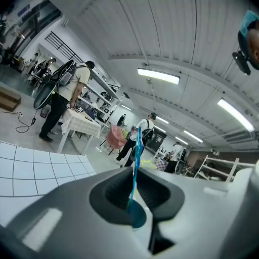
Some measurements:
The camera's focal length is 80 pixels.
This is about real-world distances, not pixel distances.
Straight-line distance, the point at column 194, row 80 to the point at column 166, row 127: 3.47 m.
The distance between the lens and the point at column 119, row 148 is 2.33 m.
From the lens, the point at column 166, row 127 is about 4.51 m away.
